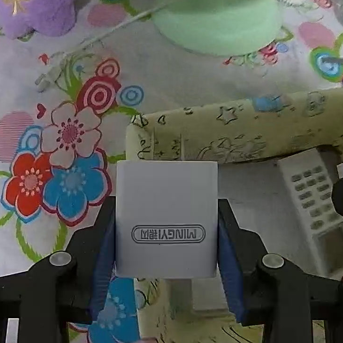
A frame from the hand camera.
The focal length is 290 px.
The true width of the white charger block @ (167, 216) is four centimetres.
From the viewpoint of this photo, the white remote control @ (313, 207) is twenty-one centimetres away.
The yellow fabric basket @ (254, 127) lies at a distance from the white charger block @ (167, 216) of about twelve centimetres.
